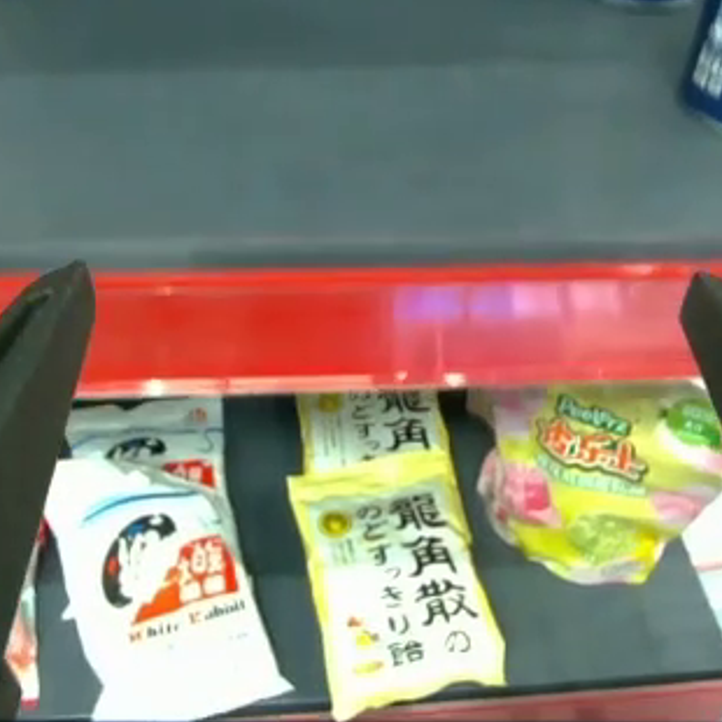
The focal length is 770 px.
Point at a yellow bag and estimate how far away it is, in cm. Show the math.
Position in the image: (413, 641)
Endpoints: (315, 599), (470, 565)
Apparent size = √((470 − 315)² + (599 − 565)²) = 159 px
Real size ≈ 10.3 cm
Distance from the camera = focal length × real size / apparent size = 770 × 10.3 / 159 = 49.9 cm
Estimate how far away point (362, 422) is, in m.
0.574
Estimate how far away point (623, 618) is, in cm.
49.9
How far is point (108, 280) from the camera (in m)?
0.206
